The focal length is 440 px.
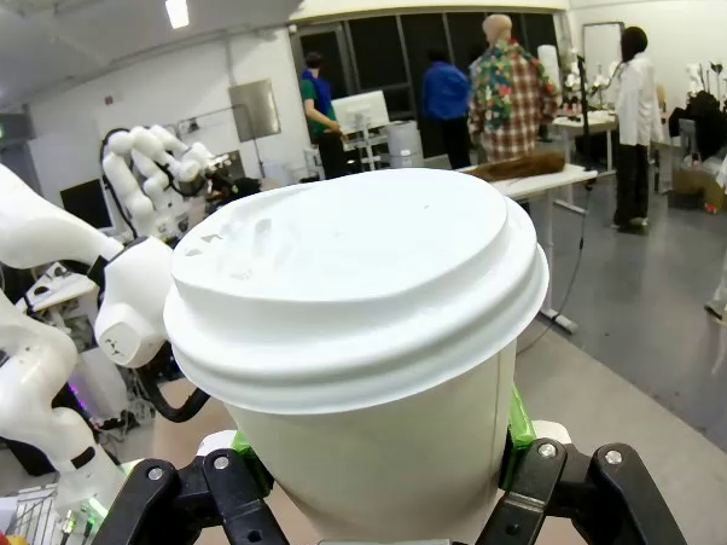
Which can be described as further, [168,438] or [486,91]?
[486,91]

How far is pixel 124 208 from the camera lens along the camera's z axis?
194.0 centimetres

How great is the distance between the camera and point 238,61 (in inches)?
221.35

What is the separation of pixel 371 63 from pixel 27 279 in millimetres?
5581

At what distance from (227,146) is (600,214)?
4.842 m

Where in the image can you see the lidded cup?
(372, 340)

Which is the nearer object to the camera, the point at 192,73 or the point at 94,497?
the point at 94,497

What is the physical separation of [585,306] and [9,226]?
2.714 m

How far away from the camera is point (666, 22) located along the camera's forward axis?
3847mm

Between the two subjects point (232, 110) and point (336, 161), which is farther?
point (232, 110)

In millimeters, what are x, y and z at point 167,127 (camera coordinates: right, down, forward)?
(-2737, -2038, 5543)

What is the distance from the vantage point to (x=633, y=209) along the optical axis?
10.754 ft

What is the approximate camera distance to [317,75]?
409.4 centimetres

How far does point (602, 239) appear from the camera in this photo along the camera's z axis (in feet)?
10.656

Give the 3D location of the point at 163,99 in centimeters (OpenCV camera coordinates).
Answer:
(-277.7, -242.1, 541.0)

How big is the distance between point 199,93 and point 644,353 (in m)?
5.977

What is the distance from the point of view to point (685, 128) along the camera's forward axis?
3295mm

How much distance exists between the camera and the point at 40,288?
2064 mm
